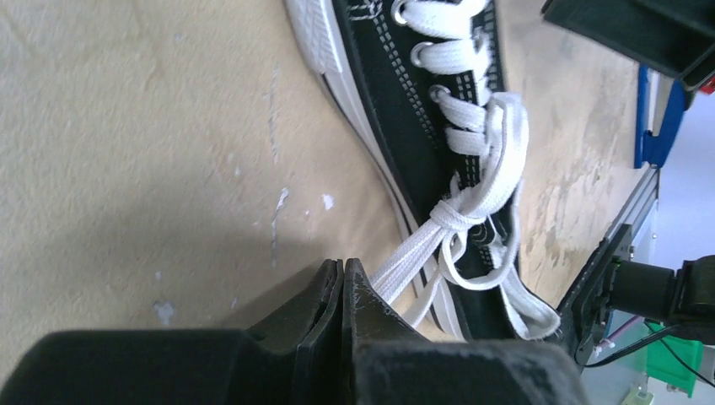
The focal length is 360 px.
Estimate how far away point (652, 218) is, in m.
0.620
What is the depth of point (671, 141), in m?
0.481
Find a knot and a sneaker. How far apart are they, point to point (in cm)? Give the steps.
Knot: pixel (445, 215), depth ≈ 14.2 cm
Sneaker: pixel (400, 55), depth ≈ 12.7 cm
Gap in the image plane ≈ 6.0 cm
Depth gap = 14.2 − 12.7 = 1.5 cm
Straight-line distance = √(gap in the image plane² + depth gap²) = √(6.0² + 1.5²) = 6.2 cm
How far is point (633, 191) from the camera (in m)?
0.538
